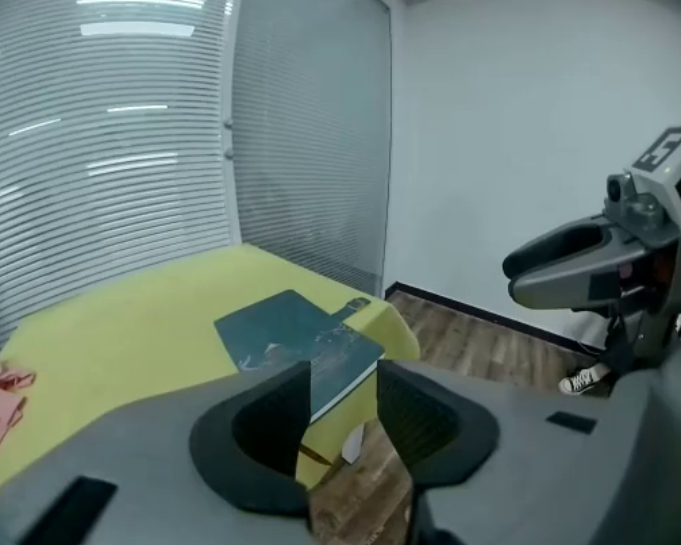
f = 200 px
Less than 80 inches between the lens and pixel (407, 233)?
yes
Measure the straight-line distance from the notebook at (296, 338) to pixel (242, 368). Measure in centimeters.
7.3 centimeters
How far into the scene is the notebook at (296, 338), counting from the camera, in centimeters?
24.7 centimeters
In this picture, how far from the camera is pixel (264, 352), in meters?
0.224 meters
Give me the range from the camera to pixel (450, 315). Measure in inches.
57.8 inches
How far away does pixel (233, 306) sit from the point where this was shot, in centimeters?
32.8 centimeters
